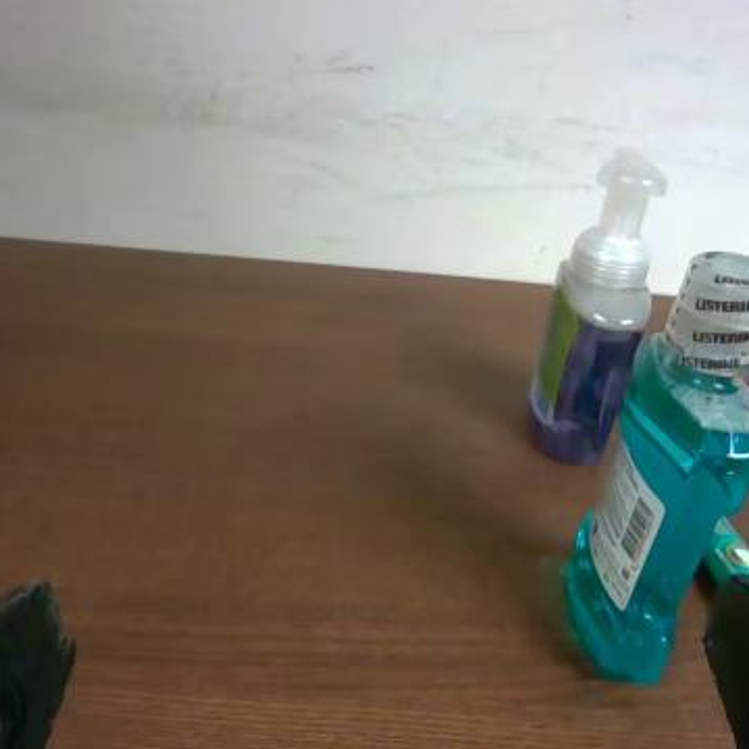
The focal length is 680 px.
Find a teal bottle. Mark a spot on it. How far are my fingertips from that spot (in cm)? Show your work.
Where the fingertips would meet: at (388, 615), depth ≈ 9.5 cm
Teal bottle: at (691, 437), depth ≈ 22.3 cm
Forward = object depth - fingertip depth = 22.3 - 9.5 = 12.8 cm
Right of the fingertips ≈ 9.9 cm
Down from the fingertips ≈ -1.3 cm
Distance = √(forward² + right² + down²) = √(12.8² + 9.9² + (-1.3)²) = 16.2 cm
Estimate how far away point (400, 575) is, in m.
0.322
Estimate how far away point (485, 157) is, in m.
0.575
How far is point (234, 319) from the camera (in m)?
0.521
